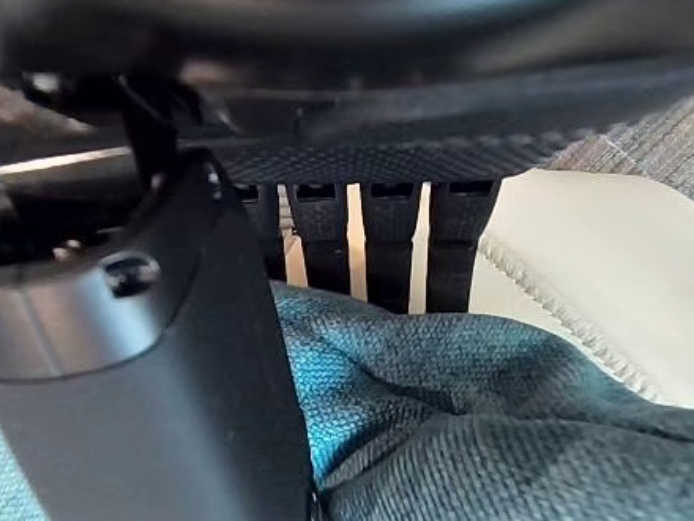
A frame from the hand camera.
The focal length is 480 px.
I want to know how far the spot at pixel (354, 360) is from the camera. Round it. Answer in a sentence.
Answer:
Along the camera's viewing axis, the spot at pixel (354, 360) is 11 cm out.
Where along the depth axis is the spot at pixel (428, 513), counting from the camera? Round it. Answer in a sentence.
Answer:
Looking through the camera, the spot at pixel (428, 513) is about 8 cm away.
What's the distance from my viewpoint to the spot at pixel (592, 512)? Round it. Answer in a sentence.
Answer:
The spot at pixel (592, 512) has a depth from the camera of 7 cm.
Give the depth of the spot at pixel (472, 70) relative to the camera. Round it. Answer in a sentence.
Answer:
The spot at pixel (472, 70) has a depth from the camera of 6 cm.
From where this photo was taken, how far away is the spot at pixel (317, 510)? Round it. Answer in a sentence.
Answer:
Looking through the camera, the spot at pixel (317, 510) is about 8 cm away.
Estimate depth: the spot at pixel (240, 79). Round it. Answer in a sentence.
Answer:
The distance from the camera to the spot at pixel (240, 79) is 5 cm.
What distance separates the spot at pixel (546, 479) from the camera? Round it. Tell me briefly.
Answer:
The depth at the spot at pixel (546, 479) is 7 cm.
